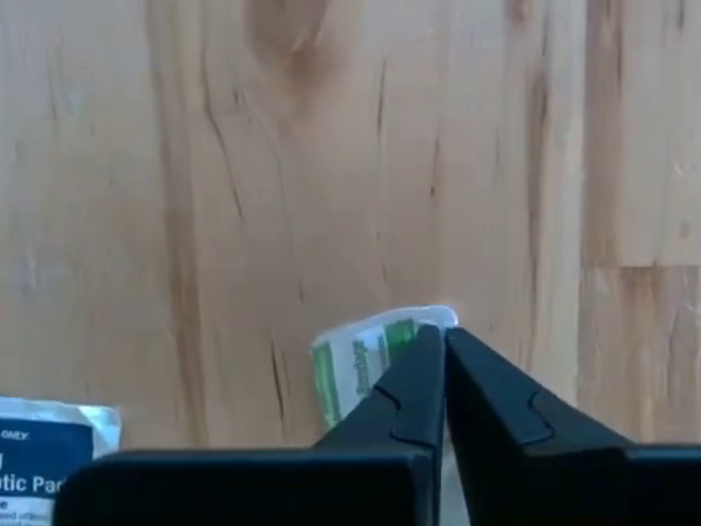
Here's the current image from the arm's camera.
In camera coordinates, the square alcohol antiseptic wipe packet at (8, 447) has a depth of 119 millimeters.
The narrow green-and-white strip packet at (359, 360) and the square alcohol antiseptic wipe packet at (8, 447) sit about 85 millimeters from each other.
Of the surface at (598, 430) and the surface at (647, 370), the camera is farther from the surface at (647, 370).
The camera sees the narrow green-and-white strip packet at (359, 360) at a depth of 112 millimeters.
